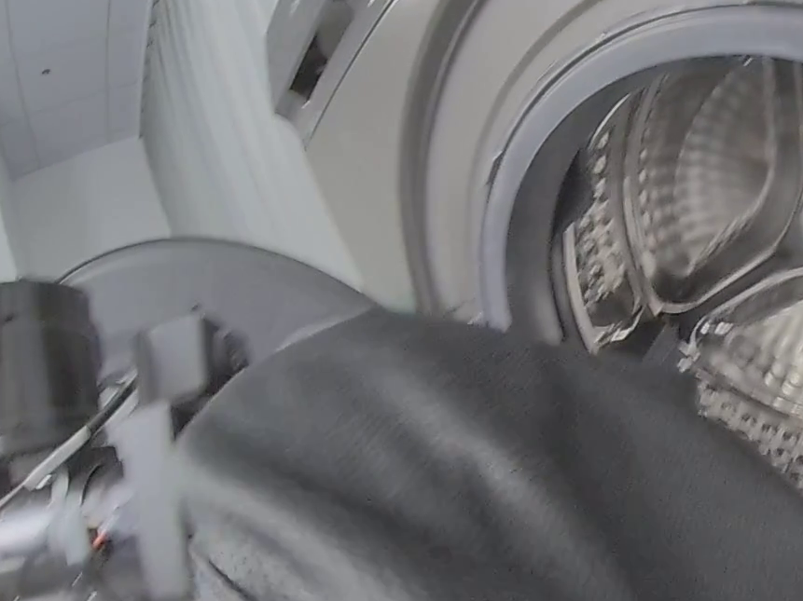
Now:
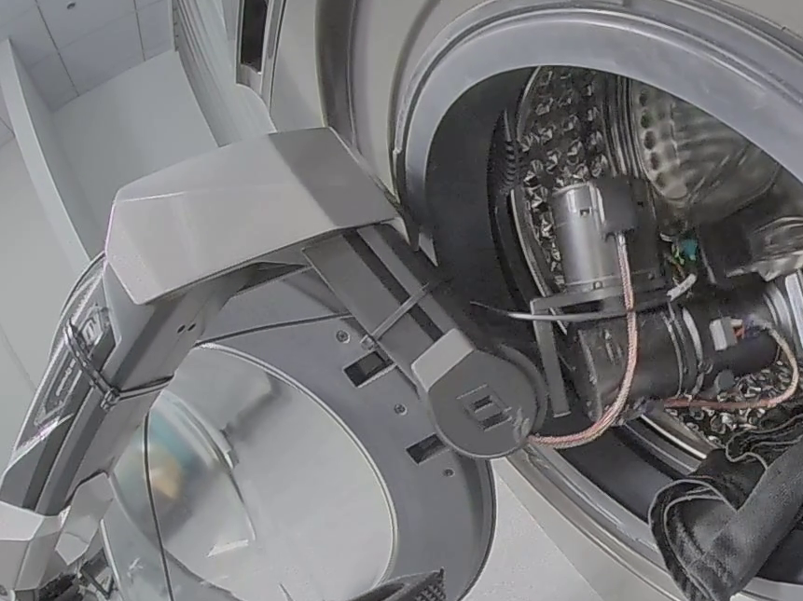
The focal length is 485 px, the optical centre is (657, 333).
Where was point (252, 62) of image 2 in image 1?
[303, 91]
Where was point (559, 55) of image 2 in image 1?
[731, 45]
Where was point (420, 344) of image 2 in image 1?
moved
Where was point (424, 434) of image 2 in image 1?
hidden
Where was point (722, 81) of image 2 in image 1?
out of view
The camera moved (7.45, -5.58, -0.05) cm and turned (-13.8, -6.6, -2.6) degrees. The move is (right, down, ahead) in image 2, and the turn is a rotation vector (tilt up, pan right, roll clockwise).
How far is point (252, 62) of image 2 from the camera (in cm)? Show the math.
Match in image 1: (303, 91)
Lens distortion: too large to triangulate
Depth by eye: about 26.9 cm
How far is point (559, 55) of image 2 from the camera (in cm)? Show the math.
Match in image 1: (731, 45)
Lens distortion: too large to triangulate
Depth by eye: about 12.2 cm
